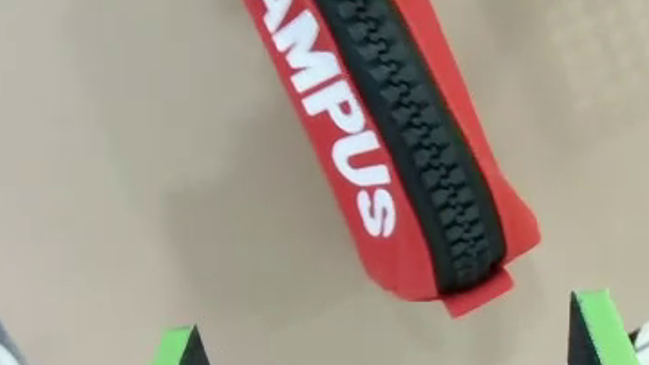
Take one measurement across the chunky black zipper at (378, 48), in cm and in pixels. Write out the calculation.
Real size ~ 2.4 cm
Edges: (345, 65), (410, 33)
Size in the image = sqrt((410 - 345)**2 + (65 - 33)**2) = 72 px
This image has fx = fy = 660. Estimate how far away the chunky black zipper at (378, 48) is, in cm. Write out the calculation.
Depth = focal length * real size / size in the image = 660 * 2.4 / 72 = 22.0 cm
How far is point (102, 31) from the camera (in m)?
0.316
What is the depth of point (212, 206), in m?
0.330
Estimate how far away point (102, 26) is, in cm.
31.6
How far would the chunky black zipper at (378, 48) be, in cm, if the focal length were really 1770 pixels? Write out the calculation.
Depth = focal length * real size / size in the image = 1770 * 2.4 / 72 = 59.0 cm
